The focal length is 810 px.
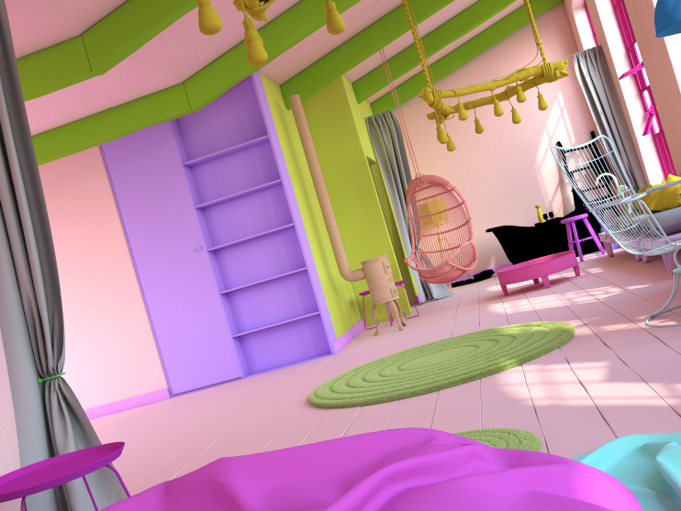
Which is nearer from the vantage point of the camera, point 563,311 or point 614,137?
point 563,311

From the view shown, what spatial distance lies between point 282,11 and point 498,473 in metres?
6.23

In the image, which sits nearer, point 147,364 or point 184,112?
point 184,112

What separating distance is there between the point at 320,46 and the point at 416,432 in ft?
24.3

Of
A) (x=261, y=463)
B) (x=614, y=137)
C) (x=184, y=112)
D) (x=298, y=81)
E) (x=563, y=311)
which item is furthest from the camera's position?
(x=614, y=137)

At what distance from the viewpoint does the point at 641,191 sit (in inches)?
369

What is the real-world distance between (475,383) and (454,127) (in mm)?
9117

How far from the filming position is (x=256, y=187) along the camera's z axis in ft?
27.4

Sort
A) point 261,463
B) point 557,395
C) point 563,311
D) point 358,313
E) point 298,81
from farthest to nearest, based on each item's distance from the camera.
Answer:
point 358,313, point 298,81, point 563,311, point 557,395, point 261,463

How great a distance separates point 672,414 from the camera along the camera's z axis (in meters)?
3.16

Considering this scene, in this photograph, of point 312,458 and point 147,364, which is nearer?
point 312,458

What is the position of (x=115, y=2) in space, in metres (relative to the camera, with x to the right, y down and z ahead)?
(-1.54, -1.73, 5.47)

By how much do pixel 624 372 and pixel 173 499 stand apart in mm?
2669

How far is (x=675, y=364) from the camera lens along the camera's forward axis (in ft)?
12.8

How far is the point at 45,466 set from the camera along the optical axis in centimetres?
332

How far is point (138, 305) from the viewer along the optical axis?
28.3 ft

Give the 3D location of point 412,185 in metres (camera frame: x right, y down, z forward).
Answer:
(0.87, -0.84, 9.86)

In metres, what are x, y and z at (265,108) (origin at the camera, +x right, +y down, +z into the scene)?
(-0.78, -1.53, 8.41)

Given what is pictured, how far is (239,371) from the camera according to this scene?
844 centimetres

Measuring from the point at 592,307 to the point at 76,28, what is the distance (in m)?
4.37

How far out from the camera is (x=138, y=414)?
7.99m

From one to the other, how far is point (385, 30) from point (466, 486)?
8.14m

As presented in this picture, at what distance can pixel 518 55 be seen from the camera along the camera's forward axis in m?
13.2
